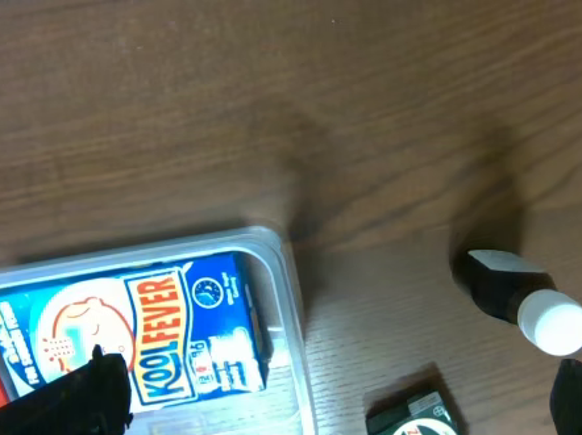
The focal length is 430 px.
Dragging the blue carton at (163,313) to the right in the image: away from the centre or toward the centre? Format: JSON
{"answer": "toward the centre"}
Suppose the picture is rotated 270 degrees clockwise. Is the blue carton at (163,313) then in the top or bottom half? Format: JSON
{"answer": "bottom"}
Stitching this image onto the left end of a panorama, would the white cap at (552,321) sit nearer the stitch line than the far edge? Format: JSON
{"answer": "yes"}
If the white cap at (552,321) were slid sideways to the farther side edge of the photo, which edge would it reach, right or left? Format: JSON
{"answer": "left"}
